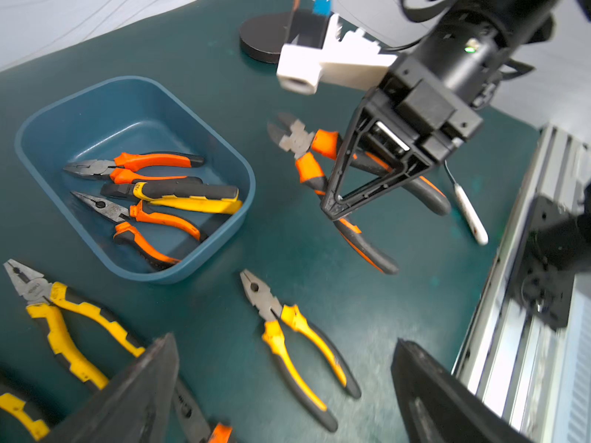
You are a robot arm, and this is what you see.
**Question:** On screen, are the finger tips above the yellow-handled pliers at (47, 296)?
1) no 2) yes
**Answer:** 1

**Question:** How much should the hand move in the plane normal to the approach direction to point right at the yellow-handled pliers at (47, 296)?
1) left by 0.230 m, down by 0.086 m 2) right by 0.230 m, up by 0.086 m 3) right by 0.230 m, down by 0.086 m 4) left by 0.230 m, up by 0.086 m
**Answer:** 1

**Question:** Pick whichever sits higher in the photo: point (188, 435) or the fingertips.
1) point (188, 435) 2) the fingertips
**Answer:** 2

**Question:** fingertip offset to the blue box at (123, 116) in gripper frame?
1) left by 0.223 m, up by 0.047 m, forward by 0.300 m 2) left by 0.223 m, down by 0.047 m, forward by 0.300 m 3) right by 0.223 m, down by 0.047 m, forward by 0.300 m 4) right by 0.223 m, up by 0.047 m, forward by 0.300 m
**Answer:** 1

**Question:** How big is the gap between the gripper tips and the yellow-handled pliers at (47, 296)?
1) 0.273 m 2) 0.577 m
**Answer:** 1

